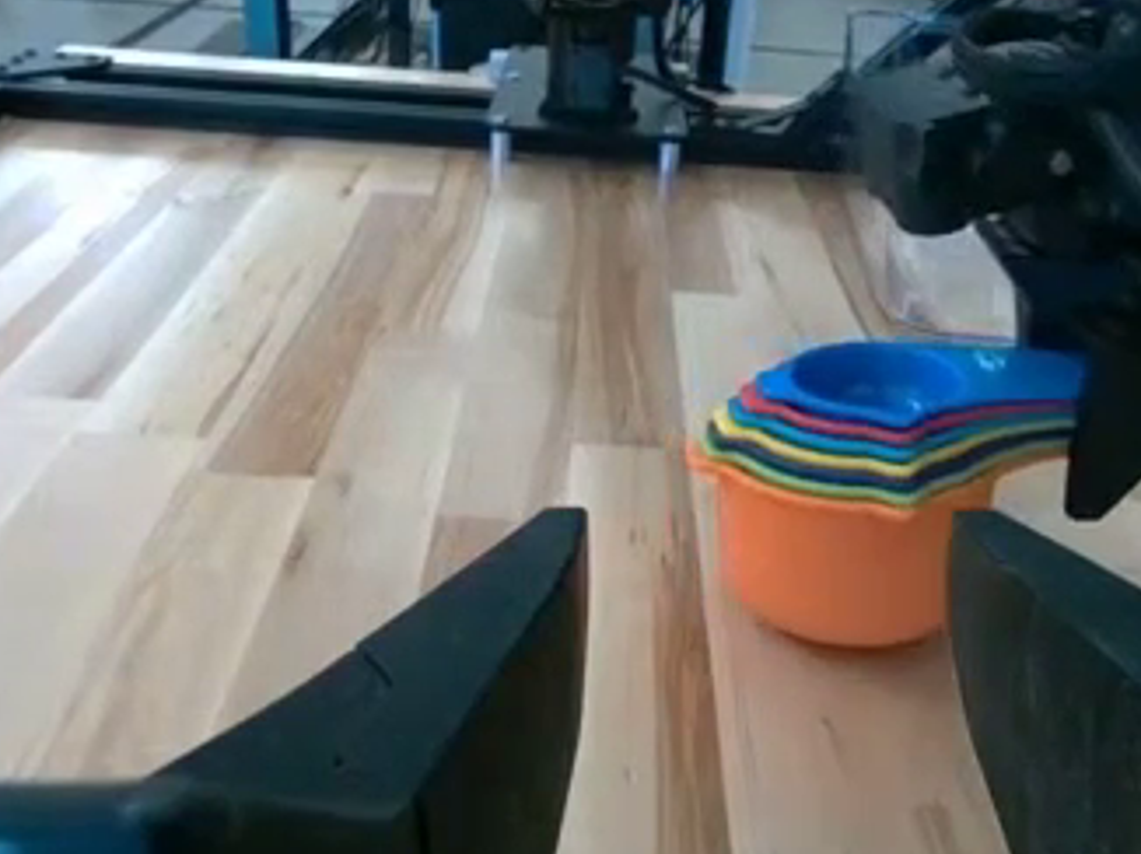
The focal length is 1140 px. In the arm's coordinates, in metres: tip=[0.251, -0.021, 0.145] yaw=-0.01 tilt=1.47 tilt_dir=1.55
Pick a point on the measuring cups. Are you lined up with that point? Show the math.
Measuring cups: pixel (852, 484)
Spot straight below the gripper: below the image
Error right in the image ≈ 0.042 m
Error up in the image ≈ 0.170 m
Image right, in the arm's axes = (cos(yaw), sin(yaw)) = (cos(-0.01), sin(-0.01)) = (1.000, -0.010)
Image up, in the arm's axes = (-sin(yaw), cos(yaw)) = (0.010, 1.000)
Move = error right × image right + error up × image up = 0.042 × (1.000, -0.010) + 0.170 × (0.010, 1.000) = (0.044, 0.170) m
New position = tip + move = (0.251, -0.021) + (0.044, 0.170) = (0.295, 0.149) m
Distance to move = √(0.044² + 0.170²) = 0.176 m
Lined up (within 0.02 m)? 0.176 ≥ 0.02, so no
